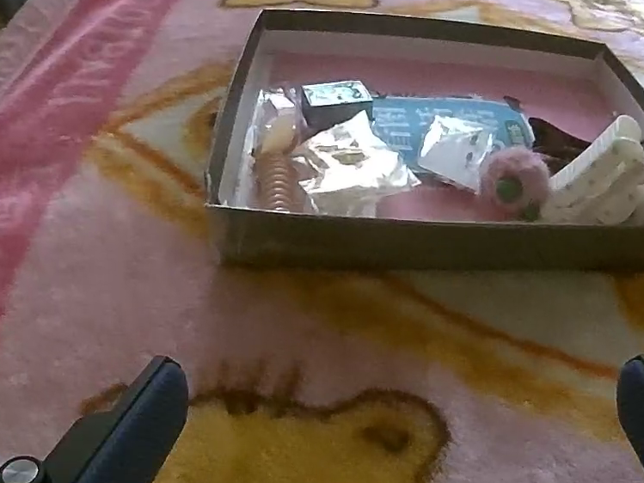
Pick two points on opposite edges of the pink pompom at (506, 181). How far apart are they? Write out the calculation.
True size ≈ 4.0 cm
Endpoints: (480, 179), (550, 185)
Apparent size = √((550 − 480)² + (185 − 179)²) = 70 px
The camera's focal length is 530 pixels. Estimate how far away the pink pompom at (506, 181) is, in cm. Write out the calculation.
Depth = focal length × true size ÷ apparent size = 530 × 4.0 ÷ 70 = 30.3 cm
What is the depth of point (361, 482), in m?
0.187
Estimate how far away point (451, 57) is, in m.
0.427
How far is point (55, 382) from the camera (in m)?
0.195
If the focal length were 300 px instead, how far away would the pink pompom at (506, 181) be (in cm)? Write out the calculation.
Depth = focal length × true size ÷ apparent size = 300 × 4.0 ÷ 70 = 17.1 cm
